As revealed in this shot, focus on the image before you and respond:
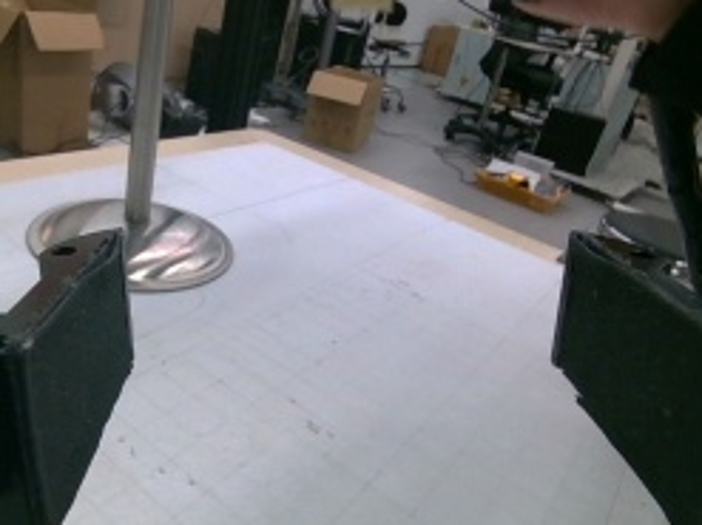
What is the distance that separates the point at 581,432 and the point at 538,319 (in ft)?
0.442

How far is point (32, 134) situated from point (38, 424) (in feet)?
7.766

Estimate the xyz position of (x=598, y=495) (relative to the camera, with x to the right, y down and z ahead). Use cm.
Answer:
(12.5, 11.9, 33.5)

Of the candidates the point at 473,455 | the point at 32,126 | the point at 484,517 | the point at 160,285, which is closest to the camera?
the point at 484,517

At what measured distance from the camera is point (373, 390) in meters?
0.362

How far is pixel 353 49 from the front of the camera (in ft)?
12.136

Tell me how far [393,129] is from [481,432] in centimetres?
357.9

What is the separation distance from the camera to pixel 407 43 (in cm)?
432.7

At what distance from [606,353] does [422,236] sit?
0.506m

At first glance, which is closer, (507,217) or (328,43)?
(507,217)

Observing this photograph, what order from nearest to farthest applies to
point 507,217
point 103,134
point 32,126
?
point 32,126 < point 103,134 < point 507,217

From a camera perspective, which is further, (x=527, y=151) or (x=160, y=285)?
(x=527, y=151)

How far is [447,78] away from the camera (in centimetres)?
432.8

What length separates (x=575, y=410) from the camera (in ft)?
1.313

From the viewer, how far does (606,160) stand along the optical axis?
3684 millimetres

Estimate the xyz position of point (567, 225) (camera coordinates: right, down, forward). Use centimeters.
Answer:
(95.9, -16.9, 288.4)

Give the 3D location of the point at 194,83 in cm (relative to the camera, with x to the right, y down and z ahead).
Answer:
(-85.1, -97.3, 324.7)

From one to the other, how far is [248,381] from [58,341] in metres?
0.274

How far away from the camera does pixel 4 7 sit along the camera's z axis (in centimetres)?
189.4

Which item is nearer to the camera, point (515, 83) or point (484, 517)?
point (484, 517)

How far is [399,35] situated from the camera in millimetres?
4288

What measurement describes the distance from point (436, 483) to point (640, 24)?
251mm

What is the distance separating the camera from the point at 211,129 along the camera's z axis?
5.135 feet
